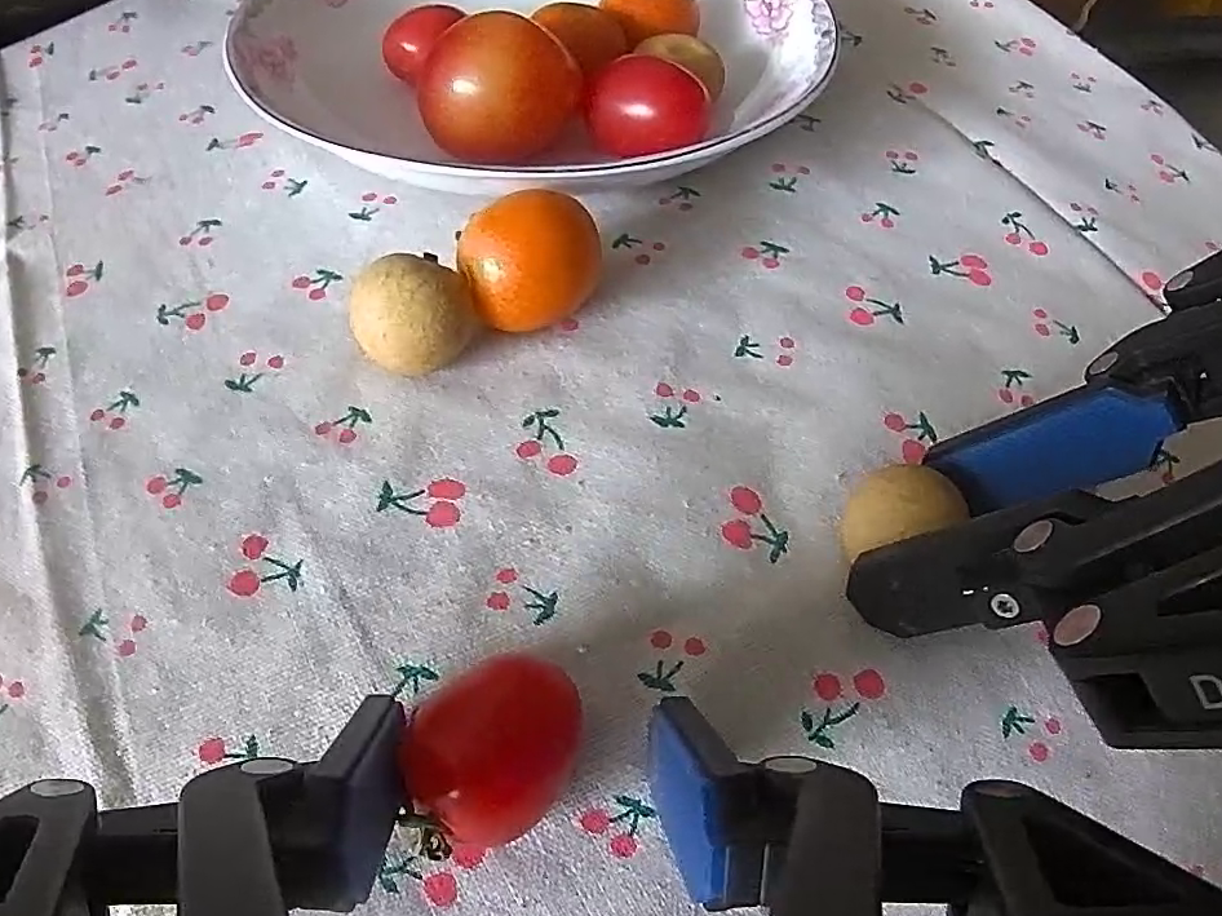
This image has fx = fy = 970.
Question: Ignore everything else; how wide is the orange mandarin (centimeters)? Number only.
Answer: 3.1

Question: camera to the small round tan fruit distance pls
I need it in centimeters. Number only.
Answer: 16.9

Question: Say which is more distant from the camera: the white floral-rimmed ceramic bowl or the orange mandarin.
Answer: white floral-rimmed ceramic bowl

